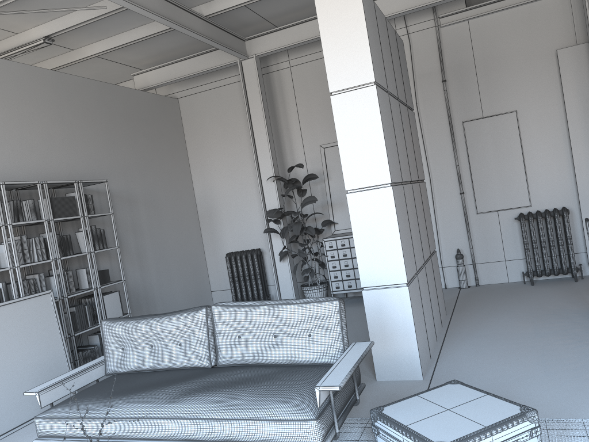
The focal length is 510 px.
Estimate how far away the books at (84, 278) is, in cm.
606.5
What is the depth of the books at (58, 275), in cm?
576.1
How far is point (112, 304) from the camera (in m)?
6.128
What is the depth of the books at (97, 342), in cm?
607.8
